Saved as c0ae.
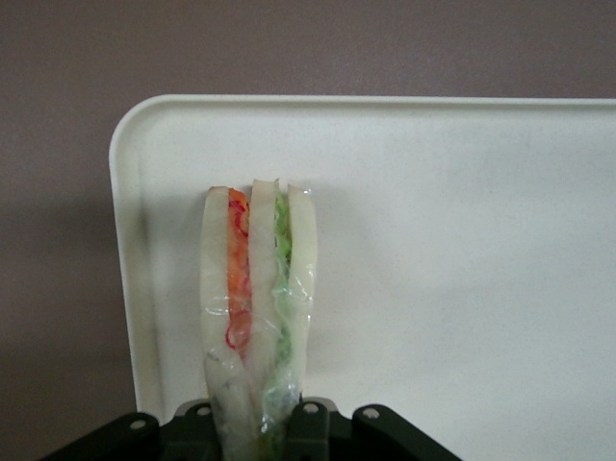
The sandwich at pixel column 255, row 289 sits 5 inches from the camera.
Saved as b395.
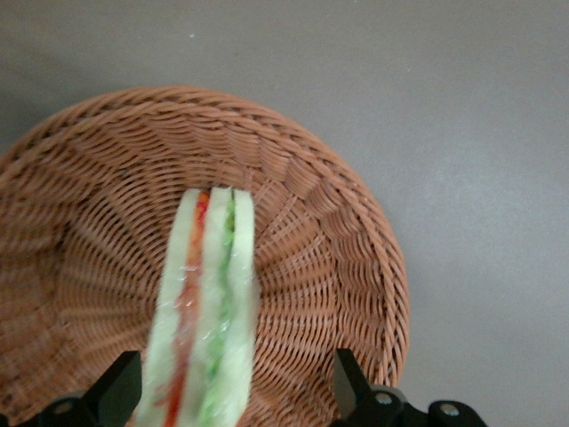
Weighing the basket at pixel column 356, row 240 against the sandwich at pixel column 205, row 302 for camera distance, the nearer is the sandwich.
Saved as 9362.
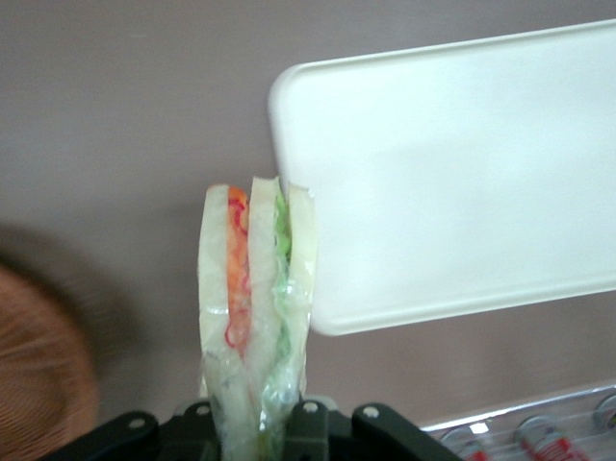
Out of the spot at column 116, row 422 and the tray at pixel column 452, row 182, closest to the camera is the spot at column 116, row 422.
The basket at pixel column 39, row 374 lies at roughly 15 inches from the camera.
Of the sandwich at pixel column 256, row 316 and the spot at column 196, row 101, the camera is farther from the spot at column 196, row 101.
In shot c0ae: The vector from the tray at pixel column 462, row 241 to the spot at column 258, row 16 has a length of 7 inches.
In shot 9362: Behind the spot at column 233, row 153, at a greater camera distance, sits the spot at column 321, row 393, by 3 inches.
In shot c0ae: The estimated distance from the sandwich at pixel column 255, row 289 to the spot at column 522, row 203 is 7 inches.
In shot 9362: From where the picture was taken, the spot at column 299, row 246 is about 5 inches away.
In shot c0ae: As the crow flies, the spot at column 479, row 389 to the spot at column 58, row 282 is 11 inches.
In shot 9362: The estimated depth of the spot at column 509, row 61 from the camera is 13 inches.
